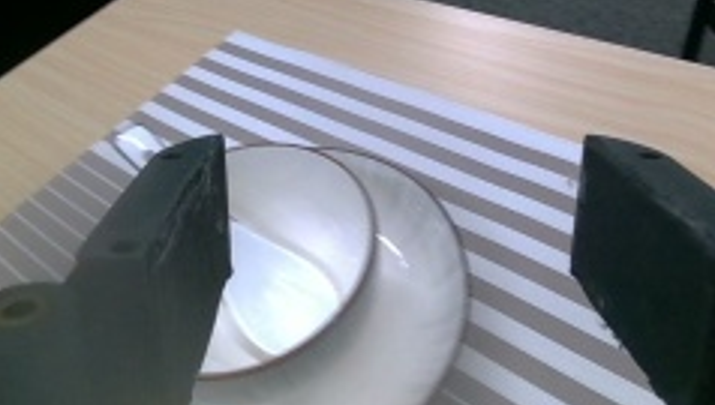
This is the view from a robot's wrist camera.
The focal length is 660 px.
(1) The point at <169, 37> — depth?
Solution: 526 mm
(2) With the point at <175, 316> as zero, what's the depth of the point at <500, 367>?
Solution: 214 mm
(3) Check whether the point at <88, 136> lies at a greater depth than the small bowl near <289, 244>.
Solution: Yep
